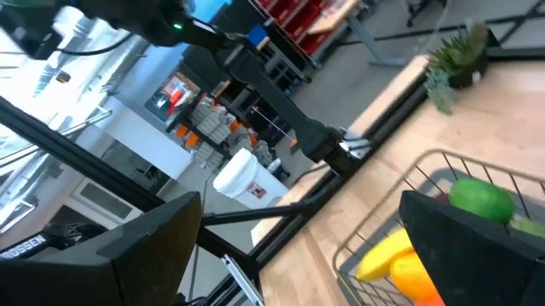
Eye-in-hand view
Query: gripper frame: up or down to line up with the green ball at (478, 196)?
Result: down
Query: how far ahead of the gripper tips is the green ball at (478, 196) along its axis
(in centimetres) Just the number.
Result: 16.7
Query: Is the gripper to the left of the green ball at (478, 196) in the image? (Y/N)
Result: Y.
